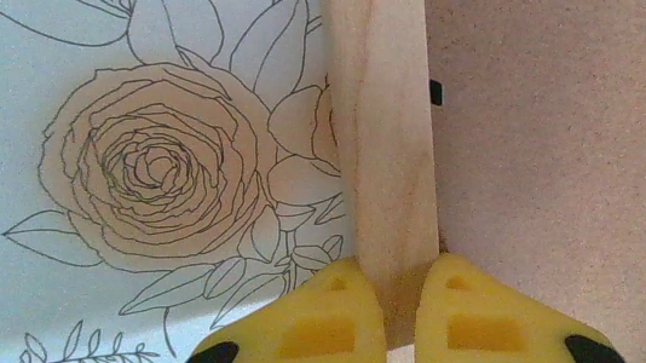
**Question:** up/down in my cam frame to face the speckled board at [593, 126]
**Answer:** up

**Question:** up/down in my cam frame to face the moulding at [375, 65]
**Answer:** up

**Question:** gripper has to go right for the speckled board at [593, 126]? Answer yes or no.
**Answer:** yes

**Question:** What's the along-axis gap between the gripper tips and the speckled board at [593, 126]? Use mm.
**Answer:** about 20 mm

